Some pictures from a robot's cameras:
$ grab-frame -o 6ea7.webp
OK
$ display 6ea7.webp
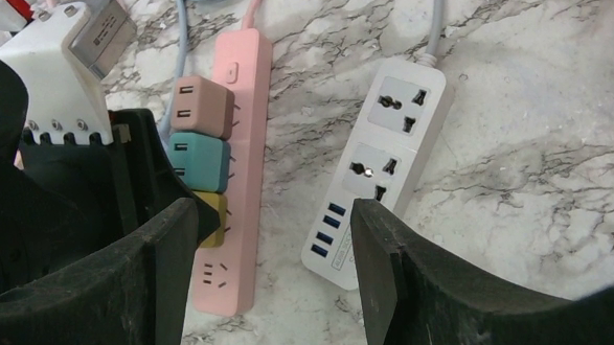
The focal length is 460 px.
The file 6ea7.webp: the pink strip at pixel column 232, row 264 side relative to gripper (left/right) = left
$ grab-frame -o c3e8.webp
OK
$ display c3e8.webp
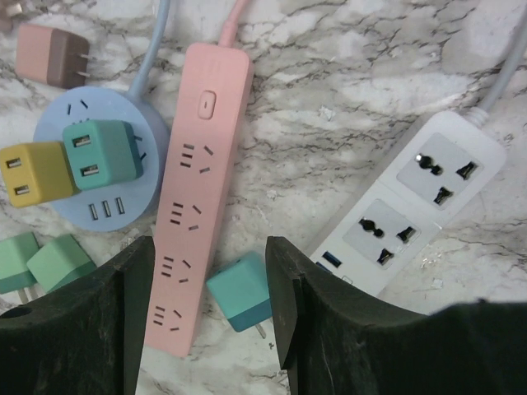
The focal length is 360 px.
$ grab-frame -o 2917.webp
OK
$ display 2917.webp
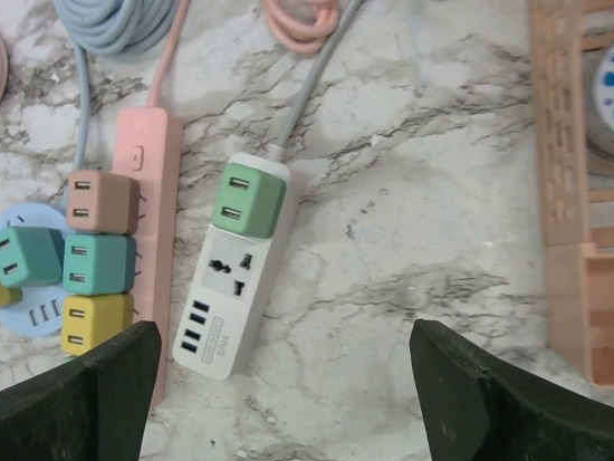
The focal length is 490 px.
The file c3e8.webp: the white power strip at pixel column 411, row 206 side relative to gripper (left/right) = right
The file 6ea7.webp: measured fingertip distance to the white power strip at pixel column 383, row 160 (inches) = 6.6
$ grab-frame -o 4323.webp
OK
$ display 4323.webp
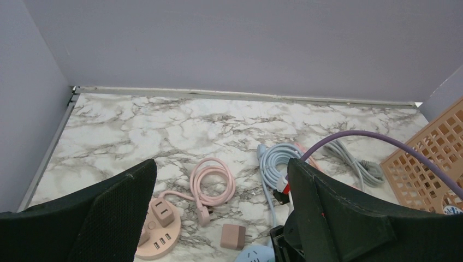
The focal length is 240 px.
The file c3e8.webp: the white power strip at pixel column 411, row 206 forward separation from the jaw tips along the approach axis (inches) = 2.0
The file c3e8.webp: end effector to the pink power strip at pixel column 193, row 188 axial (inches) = 3.3
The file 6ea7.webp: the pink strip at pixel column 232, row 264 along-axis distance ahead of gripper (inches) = 2.9
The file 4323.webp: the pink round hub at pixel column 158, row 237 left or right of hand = left
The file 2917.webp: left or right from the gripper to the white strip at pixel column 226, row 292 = left
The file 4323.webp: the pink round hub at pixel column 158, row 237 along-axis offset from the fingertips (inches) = 2.0
